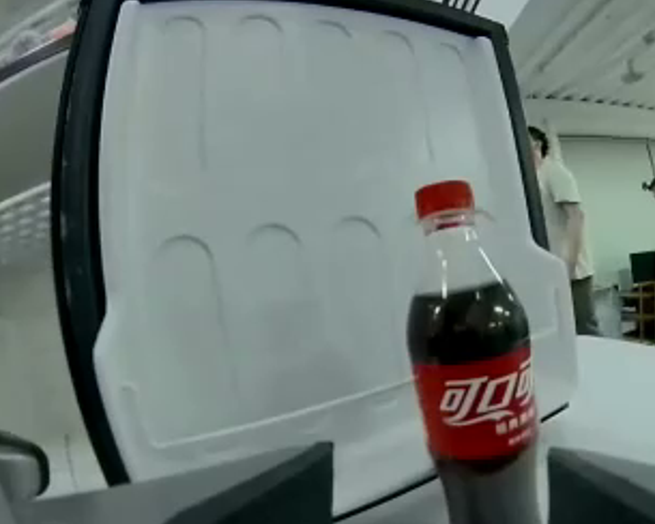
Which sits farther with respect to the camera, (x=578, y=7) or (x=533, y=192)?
(x=578, y=7)

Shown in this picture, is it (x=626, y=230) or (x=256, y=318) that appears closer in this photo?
(x=256, y=318)

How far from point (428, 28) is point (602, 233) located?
3.780 metres

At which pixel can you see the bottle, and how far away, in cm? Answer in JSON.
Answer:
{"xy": [477, 394], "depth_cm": 12.0}

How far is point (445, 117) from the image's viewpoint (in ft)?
0.905

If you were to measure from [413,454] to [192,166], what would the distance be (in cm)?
24.3

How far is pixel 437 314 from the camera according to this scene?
0.139m

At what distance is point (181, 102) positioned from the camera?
0.763 ft

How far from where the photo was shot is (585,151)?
9.276 ft

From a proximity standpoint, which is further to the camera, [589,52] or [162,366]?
[589,52]

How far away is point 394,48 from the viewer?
0.274 m

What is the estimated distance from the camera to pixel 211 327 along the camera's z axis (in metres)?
0.217

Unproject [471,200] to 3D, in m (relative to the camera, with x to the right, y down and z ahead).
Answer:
(0.066, -0.030, 0.142)

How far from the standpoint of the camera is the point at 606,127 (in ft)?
8.830

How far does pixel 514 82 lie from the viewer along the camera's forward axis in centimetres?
29.0

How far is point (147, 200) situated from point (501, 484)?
263 millimetres

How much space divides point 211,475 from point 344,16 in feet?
1.104

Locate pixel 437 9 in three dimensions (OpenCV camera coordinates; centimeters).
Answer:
(9.1, -26.3, 28.2)
